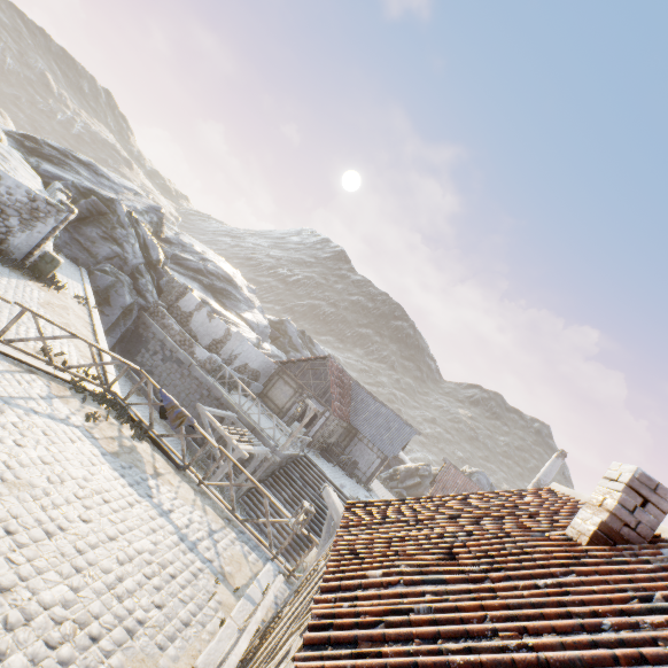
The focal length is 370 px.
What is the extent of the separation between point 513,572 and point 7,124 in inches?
4302

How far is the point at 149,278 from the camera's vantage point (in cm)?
2658

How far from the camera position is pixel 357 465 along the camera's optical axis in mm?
29266

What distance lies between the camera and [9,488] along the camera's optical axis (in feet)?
20.5

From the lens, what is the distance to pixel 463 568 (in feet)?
13.2

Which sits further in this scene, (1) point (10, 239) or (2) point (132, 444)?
(1) point (10, 239)

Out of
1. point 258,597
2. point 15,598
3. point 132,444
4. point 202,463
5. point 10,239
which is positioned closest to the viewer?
point 15,598

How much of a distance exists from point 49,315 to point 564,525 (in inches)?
637

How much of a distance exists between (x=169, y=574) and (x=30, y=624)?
257 centimetres

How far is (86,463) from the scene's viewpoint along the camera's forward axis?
8.12 meters

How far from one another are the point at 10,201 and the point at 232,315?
2272 centimetres

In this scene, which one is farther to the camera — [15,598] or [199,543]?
[199,543]

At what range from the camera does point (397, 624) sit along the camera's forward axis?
123 inches

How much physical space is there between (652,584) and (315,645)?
3.12m

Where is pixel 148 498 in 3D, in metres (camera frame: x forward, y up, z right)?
(8.58, -3.77, -4.22)

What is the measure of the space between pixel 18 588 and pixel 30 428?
147 inches

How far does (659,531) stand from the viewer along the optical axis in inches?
179

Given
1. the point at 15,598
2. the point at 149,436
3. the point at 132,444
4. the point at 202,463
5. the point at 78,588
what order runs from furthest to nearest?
the point at 202,463 > the point at 149,436 > the point at 132,444 > the point at 78,588 > the point at 15,598

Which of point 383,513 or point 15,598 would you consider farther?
point 383,513

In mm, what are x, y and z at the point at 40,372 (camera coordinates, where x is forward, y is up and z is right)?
(9876, -1011, -7655)

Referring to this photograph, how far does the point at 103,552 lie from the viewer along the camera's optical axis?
647 cm

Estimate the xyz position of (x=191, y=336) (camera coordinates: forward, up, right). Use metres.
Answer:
(25.17, -0.21, -9.63)

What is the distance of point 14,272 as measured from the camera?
47.7 ft
